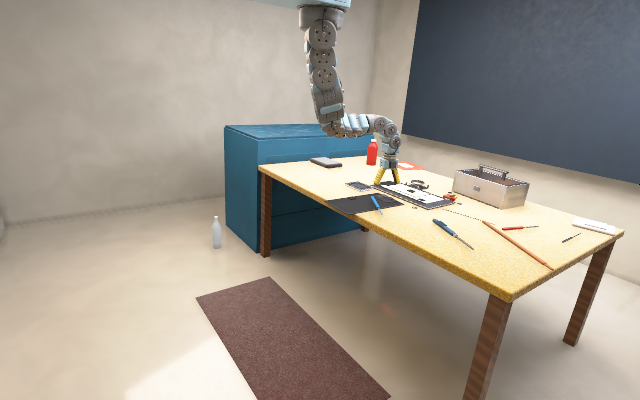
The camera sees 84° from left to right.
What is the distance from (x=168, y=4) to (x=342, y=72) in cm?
213.8

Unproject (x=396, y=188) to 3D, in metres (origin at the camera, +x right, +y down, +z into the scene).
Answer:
(0.471, -0.071, 2.188)

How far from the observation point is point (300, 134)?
2.862m

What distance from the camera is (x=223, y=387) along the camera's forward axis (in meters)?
1.639

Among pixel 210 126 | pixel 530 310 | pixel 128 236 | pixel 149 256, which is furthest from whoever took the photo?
pixel 210 126

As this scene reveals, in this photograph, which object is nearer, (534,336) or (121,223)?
(534,336)

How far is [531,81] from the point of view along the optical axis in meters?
3.102

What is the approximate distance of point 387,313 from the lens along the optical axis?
2.249m

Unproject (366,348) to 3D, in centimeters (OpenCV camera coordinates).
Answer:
(25.4, 81.2, 194.2)

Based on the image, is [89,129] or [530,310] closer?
[530,310]

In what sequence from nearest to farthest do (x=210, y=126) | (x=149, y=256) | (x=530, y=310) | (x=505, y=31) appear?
1. (x=530, y=310)
2. (x=149, y=256)
3. (x=505, y=31)
4. (x=210, y=126)

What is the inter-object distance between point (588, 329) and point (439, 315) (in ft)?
3.055

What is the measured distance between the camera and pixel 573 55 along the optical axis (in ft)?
9.279

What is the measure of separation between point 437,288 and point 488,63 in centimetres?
223.8

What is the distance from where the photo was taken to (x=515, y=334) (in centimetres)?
214.0

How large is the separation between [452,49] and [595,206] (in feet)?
6.517

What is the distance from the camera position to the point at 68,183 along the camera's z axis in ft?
10.499

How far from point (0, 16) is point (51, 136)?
913 mm

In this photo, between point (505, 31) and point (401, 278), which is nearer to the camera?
point (401, 278)

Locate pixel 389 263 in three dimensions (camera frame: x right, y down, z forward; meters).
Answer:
(0.563, 0.514, 2.874)

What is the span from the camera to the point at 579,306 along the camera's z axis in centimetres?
201.0

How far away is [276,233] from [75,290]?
4.601 ft

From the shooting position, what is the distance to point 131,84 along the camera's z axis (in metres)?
3.251
